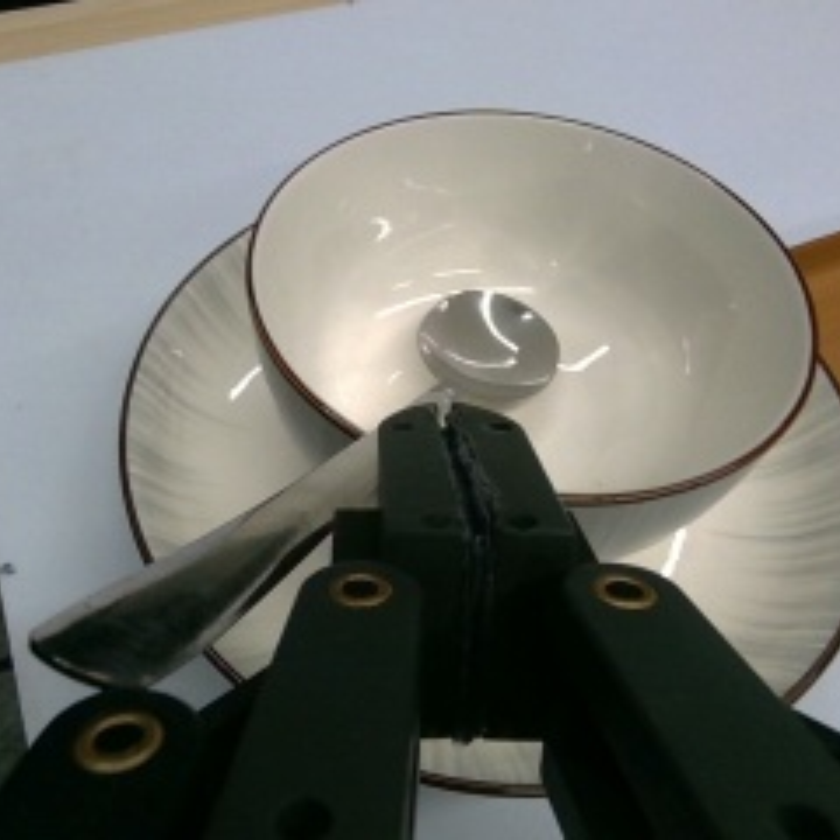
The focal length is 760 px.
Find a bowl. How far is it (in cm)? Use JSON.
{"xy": [617, 225], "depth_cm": 18.8}
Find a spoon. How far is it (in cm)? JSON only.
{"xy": [488, 344], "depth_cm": 17.9}
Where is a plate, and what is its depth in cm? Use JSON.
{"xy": [194, 404], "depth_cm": 20.1}
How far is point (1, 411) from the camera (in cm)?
22.4
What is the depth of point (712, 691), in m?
0.058
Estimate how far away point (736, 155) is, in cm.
32.1
